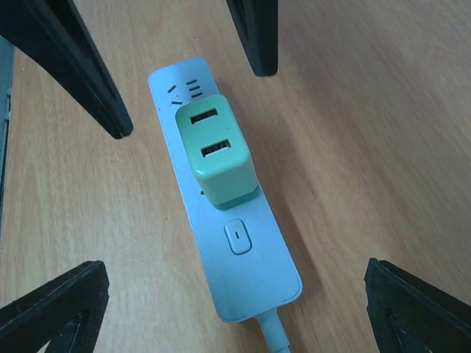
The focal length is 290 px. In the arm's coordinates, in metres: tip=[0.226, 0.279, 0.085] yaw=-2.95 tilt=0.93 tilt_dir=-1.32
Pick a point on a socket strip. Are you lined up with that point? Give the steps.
Socket strip: at (254, 282)
Where the gripper would land if lowered straight down: (243, 291)
Error right in the image ≈ 0.006 m
Error up in the image ≈ 0.003 m
Image right, in the arm's axes = (cos(yaw), sin(yaw)) = (cos(-2.95), sin(-2.95)) = (-0.982, -0.190)
Image up, in the arm's axes = (-sin(yaw), cos(yaw)) = (0.190, -0.982)
Move = error right · image right + error up · image up = 0.006 · (-0.982, -0.190) + 0.003 · (0.190, -0.982) = (-0.005, -0.004) m
Goal = tip + move = (0.226, 0.279) + (-0.005, -0.004) = (0.221, 0.275) m
Distance to move = √((-0.005)² + (-0.004)²) = 0.006 m
Lined up (within 0.02 m)? 0.006 < 0.02, so yes
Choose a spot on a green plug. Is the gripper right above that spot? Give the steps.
Green plug: at (216, 148)
Where the gripper would land if lowered straight down: (243, 291)
Error right in the image ≈ -0.008 m
Error up in the image ≈ 0.053 m
Image right, in the arm's axes = (cos(yaw), sin(yaw)) = (cos(-2.95), sin(-2.95)) = (-0.982, -0.190)
Image up, in the arm's axes = (-sin(yaw), cos(yaw)) = (0.190, -0.982)
Move = error right · image right + error up · image up = -0.008 · (-0.982, -0.190) + 0.053 · (0.190, -0.982) = (0.018, -0.051) m
Goal = tip + move = (0.226, 0.279) + (0.018, -0.051) = (0.244, 0.228) m
Distance to move = √(0.018² + (-0.051)²) = 0.054 m
Lined up (within 0.02 m)? 0.054 ≥ 0.02, so no
